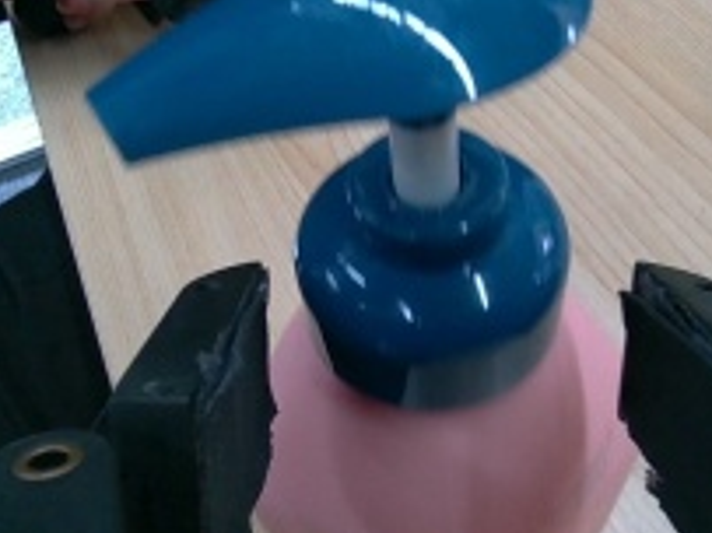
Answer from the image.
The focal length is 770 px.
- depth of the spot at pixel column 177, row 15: 0.288 m
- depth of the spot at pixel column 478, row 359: 0.090 m
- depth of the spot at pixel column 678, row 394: 0.086 m
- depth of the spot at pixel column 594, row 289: 0.246 m
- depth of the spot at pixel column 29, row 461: 0.068 m
